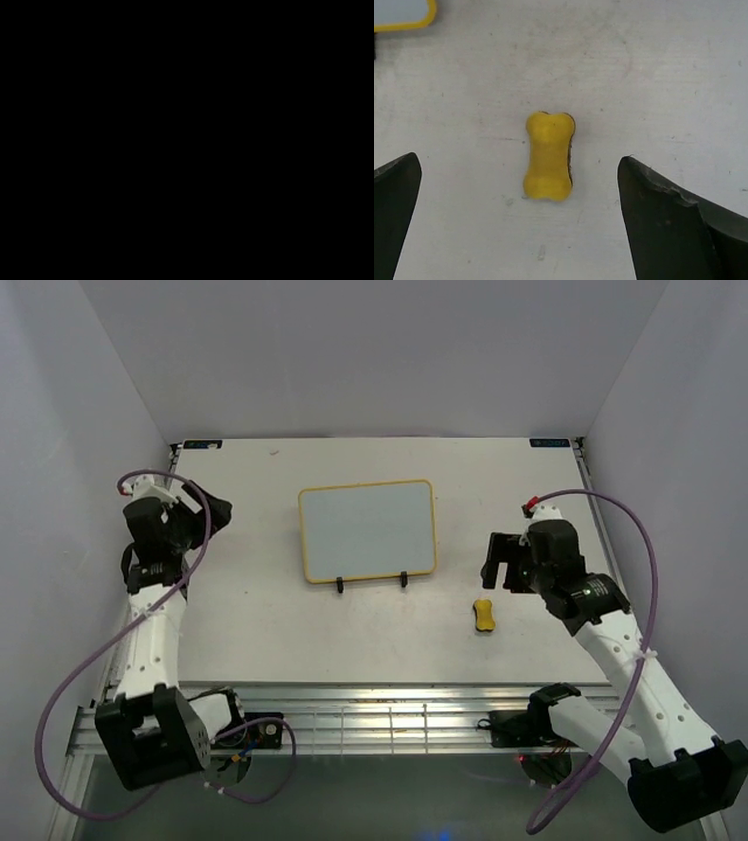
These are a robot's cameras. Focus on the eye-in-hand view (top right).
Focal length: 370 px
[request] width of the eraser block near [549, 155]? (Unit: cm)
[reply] Looks like 3.3 cm.
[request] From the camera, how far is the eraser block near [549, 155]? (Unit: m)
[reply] Roughly 0.305 m.
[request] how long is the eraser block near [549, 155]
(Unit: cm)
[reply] Around 7.0 cm long.
